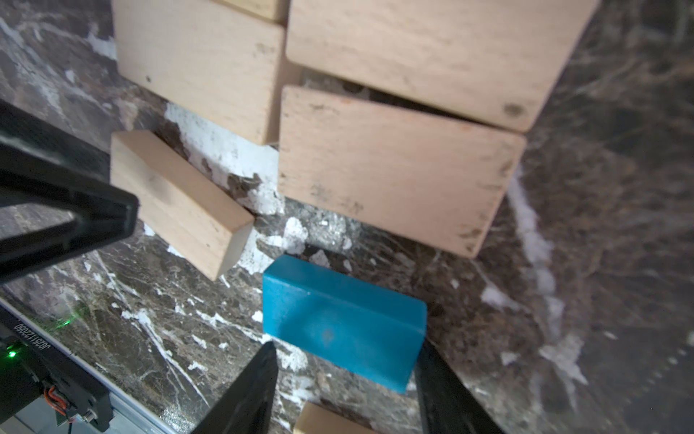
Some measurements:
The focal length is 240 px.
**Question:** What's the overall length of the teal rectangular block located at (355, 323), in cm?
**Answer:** Maybe 6.0 cm.

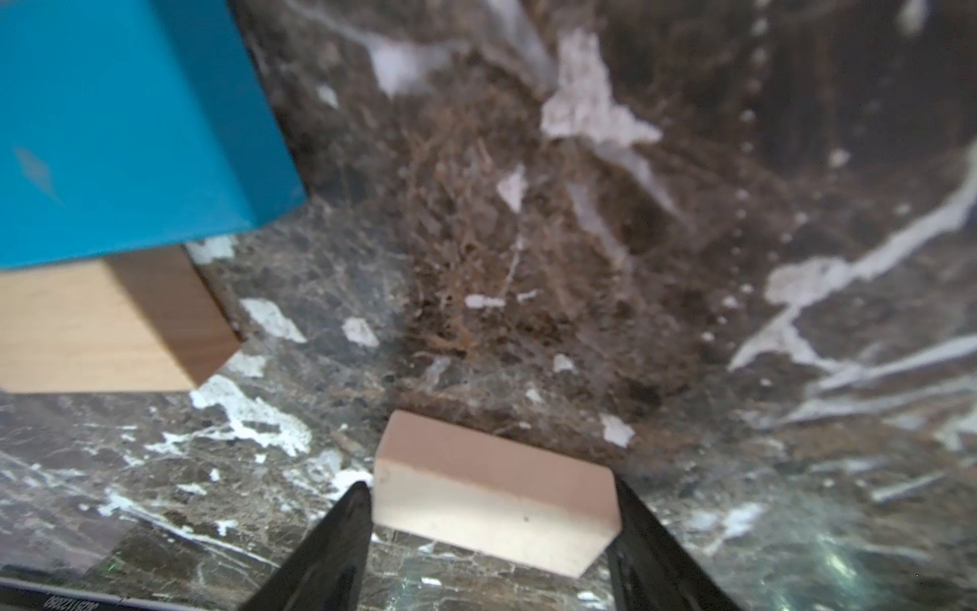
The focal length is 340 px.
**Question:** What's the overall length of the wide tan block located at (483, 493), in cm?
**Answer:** Maybe 6.0 cm.

